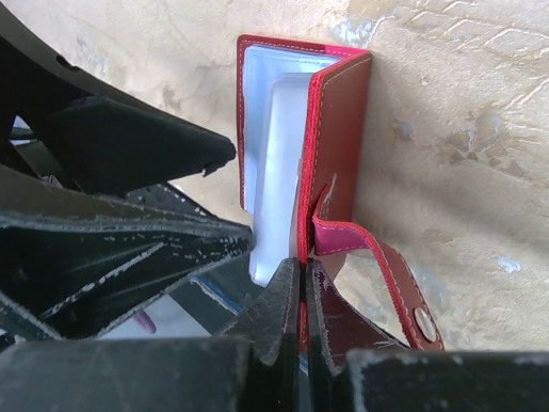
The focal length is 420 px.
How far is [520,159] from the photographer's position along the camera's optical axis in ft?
0.48

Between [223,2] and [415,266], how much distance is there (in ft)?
0.57

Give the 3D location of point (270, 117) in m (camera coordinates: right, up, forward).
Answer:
(-0.001, 0.033, 0.160)

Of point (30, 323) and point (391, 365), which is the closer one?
point (391, 365)

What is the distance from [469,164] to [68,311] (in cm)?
16.2

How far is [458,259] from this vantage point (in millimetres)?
177

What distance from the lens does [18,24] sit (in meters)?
0.17

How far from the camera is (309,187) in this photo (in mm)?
128

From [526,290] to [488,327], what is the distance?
2.6 cm

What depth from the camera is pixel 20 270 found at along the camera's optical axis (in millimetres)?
142

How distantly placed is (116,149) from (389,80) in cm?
12.5

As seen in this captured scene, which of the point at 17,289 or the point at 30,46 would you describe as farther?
the point at 30,46

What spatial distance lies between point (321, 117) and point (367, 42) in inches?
2.88

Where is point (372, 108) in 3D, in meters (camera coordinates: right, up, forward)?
(0.044, 0.044, 0.186)

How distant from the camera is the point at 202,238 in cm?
15.9

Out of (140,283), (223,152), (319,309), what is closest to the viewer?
(319,309)

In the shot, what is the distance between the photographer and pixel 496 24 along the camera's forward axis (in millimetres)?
140

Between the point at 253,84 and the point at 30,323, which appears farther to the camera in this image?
the point at 253,84

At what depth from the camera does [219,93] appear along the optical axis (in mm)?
262

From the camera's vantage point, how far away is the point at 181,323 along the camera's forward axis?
0.39 m

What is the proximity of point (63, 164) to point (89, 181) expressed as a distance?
0.01 m

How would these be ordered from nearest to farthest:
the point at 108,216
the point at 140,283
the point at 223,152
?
the point at 108,216 < the point at 140,283 < the point at 223,152

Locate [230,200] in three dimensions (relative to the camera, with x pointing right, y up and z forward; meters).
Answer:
(-0.029, 0.004, 0.287)
